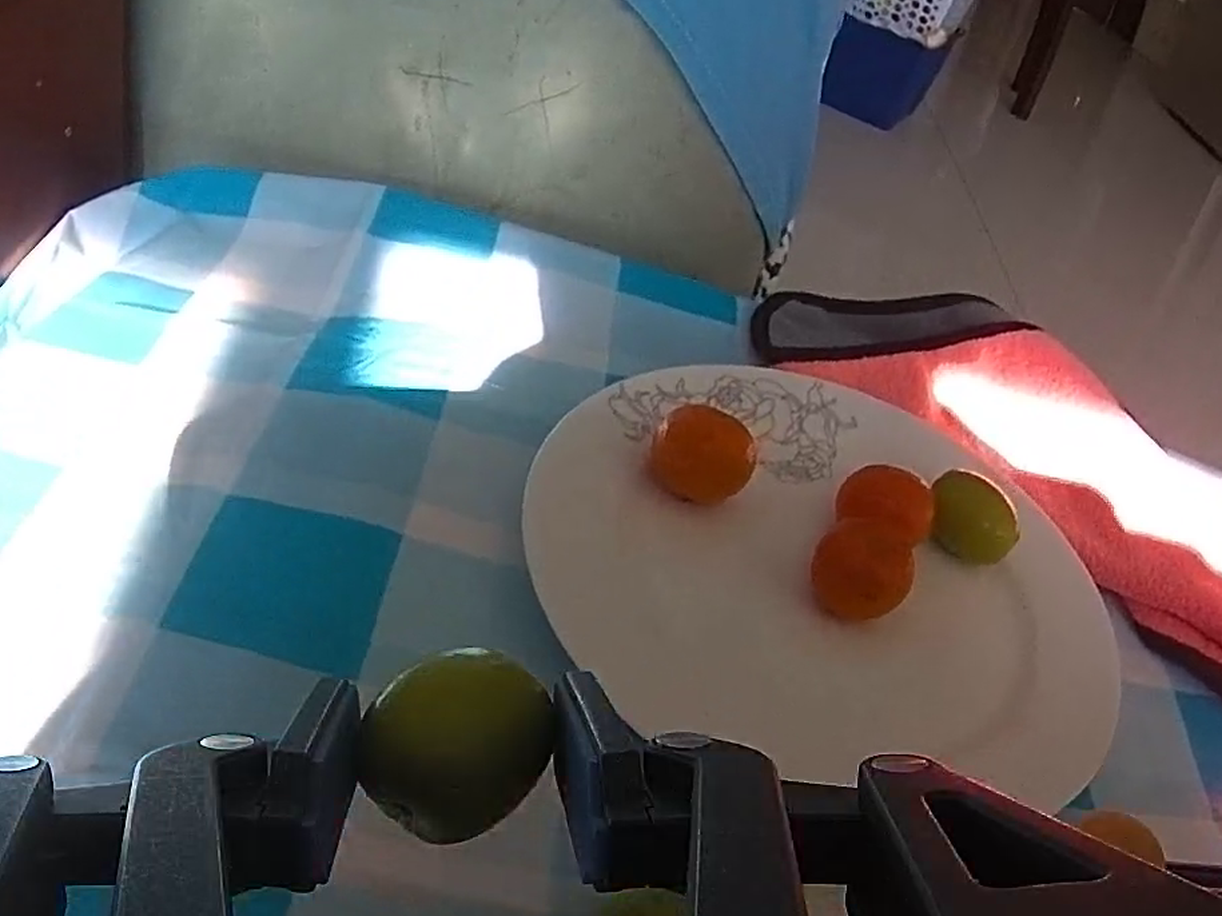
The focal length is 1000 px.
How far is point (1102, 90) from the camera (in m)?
2.548
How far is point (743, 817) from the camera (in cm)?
8.5
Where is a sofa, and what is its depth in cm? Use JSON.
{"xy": [410, 99], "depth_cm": 43.0}
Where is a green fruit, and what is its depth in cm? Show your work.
Location: (457, 743)
Edge pixels: (386, 812), (528, 670)
Apparent span = sqrt((528 - 386)**2 + (812 - 670)**2) = 201 px
Real span ~ 2.9 cm
Depth = focal length * real span / apparent span = 1000 * 2.9 / 201 = 14.4 cm
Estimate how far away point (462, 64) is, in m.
0.414
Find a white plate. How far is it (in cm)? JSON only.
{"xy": [744, 673], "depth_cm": 26.9}
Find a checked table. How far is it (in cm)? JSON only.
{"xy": [250, 553], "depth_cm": 28.4}
